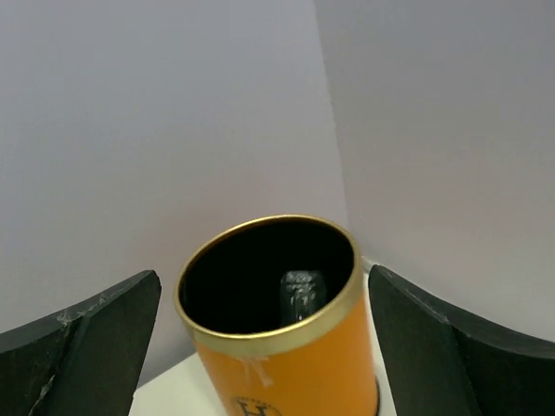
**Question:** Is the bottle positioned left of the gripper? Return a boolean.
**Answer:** false

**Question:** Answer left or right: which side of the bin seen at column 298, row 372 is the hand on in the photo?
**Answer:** left

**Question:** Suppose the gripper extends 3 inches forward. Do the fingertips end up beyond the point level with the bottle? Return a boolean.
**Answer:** false

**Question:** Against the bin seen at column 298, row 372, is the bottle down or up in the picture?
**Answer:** up

